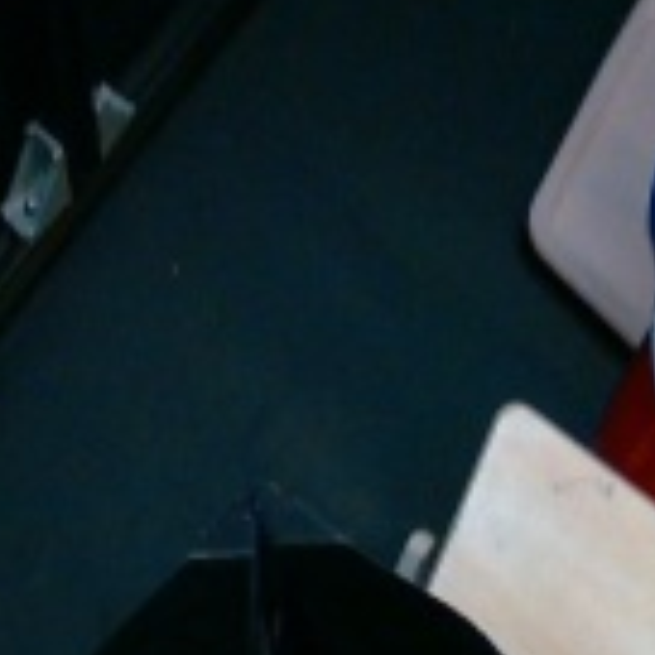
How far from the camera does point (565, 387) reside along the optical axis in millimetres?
377

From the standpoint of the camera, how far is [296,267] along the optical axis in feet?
1.248

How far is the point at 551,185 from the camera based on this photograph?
410 mm

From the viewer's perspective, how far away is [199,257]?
1.226ft

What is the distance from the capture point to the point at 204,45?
1.351 ft

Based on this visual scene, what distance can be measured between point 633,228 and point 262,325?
0.633 feet

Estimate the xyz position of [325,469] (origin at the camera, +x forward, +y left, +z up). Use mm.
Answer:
(349, 2, -49)

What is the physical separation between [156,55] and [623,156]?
0.249m

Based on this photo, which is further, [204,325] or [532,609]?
[204,325]

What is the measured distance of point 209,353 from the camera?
359 millimetres

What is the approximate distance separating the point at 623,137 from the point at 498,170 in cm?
7.0

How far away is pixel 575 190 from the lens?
1.348 feet

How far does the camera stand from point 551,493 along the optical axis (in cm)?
22.9

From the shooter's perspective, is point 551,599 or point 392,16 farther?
point 392,16

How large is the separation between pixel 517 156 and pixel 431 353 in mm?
101

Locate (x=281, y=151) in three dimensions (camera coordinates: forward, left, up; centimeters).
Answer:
(40.0, 2.5, 6.8)

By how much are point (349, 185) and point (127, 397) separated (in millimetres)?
141

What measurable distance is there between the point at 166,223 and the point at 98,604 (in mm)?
145

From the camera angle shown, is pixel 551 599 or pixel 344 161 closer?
pixel 551 599

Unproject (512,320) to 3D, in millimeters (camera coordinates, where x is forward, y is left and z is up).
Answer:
(386, -90, 2)

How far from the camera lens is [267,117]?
405mm
